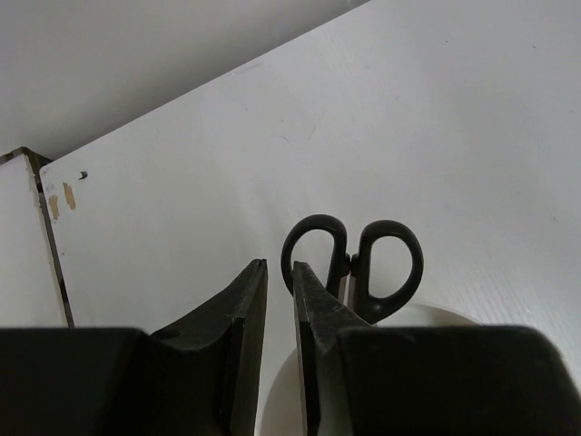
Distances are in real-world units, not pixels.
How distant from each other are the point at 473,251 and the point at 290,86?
210mm

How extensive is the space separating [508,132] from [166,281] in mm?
310

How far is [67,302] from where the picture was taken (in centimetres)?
32.3

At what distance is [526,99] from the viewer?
11.25 inches

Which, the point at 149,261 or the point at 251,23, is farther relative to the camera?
the point at 251,23

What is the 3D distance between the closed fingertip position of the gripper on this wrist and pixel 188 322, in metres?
0.072

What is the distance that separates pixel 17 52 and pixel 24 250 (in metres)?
0.176

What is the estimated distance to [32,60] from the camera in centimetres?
28.3

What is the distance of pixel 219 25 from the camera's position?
1.064 feet

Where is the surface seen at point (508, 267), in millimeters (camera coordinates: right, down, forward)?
(160, 33, 262)

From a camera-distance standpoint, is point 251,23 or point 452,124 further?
point 251,23

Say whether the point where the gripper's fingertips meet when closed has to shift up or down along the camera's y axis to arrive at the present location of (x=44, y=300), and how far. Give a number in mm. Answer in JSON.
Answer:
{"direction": "down", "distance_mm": 54}

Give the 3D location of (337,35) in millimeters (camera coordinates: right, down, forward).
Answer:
(41, -174, 329)

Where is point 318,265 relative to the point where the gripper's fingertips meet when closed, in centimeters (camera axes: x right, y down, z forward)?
(2.6, 1.8, 13.7)

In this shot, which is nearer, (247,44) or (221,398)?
(221,398)

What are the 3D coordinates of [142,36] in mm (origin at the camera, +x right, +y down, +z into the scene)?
(-129, -161, 303)

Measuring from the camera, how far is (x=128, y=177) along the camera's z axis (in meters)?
0.337

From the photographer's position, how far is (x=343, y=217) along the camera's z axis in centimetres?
29.1

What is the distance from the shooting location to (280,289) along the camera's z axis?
28.8 centimetres

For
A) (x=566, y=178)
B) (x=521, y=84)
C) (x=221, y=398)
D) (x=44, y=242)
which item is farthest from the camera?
(x=44, y=242)

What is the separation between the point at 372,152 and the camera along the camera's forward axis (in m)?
0.299

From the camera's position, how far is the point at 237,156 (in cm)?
32.0

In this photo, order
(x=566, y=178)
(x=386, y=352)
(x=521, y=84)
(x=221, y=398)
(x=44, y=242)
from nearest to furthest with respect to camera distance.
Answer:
(x=386, y=352), (x=221, y=398), (x=566, y=178), (x=521, y=84), (x=44, y=242)

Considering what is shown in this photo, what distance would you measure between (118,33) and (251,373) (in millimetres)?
309

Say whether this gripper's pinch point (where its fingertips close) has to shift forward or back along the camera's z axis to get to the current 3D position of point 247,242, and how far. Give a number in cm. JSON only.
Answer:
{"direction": "forward", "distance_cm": 15.2}

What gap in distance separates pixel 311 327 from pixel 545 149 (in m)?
0.290

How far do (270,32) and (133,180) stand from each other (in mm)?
196
